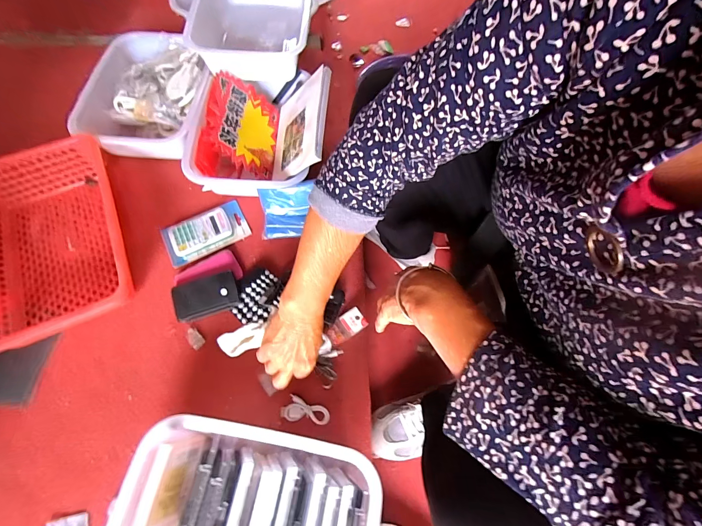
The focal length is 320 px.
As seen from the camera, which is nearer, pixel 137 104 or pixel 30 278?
pixel 30 278

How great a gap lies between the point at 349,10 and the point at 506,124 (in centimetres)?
117.5

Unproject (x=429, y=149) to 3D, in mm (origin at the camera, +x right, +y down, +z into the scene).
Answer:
(63, -92, 257)

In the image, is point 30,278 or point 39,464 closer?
point 39,464

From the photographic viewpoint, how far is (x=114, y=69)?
0.623 m

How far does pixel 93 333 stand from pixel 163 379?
13.2 centimetres

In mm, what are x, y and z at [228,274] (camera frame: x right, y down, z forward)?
(-198, 18, 513)

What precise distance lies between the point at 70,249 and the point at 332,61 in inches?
27.30

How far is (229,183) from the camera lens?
1.765 feet

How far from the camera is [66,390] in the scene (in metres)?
0.465

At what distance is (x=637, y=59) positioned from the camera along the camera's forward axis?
147 mm

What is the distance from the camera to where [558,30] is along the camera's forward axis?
16.9 cm

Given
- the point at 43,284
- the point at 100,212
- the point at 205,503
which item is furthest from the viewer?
the point at 100,212

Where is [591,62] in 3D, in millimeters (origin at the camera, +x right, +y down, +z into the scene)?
(121, -101, 161)

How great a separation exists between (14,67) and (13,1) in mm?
705

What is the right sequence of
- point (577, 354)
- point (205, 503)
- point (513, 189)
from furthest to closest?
point (205, 503) → point (513, 189) → point (577, 354)

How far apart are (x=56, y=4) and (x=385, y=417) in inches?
67.13

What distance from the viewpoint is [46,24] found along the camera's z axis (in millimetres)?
1176

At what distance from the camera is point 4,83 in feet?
2.300

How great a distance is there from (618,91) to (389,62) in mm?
844

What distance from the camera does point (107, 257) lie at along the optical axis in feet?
1.775

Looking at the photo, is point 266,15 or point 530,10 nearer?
point 530,10

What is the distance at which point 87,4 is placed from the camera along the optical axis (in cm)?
112.4
